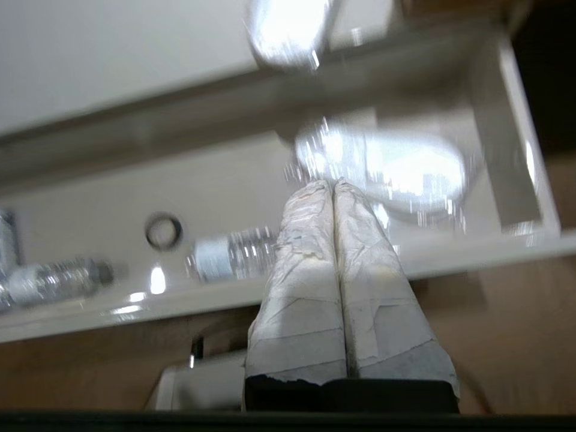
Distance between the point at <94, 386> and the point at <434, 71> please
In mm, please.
1196 mm

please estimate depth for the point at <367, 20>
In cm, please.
45.5 cm

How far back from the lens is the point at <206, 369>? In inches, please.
31.8 in

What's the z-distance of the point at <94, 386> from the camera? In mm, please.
1134 mm

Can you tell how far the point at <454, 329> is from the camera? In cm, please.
94.4 cm

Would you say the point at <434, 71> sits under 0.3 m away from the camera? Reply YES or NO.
NO

